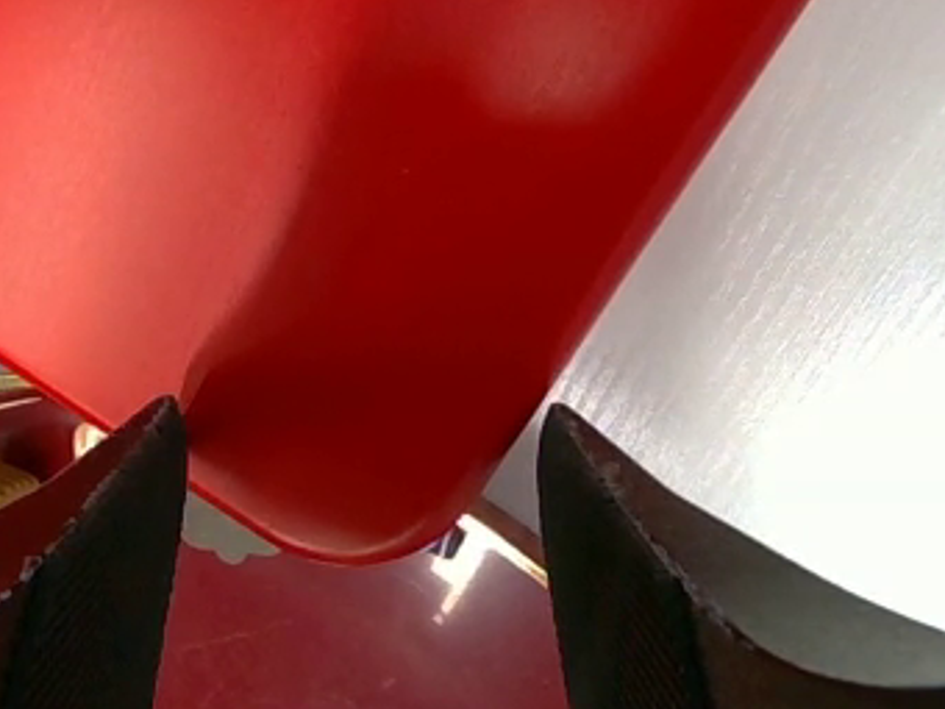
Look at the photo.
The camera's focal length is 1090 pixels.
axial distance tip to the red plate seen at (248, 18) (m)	0.034
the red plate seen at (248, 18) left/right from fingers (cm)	1.4 to the left
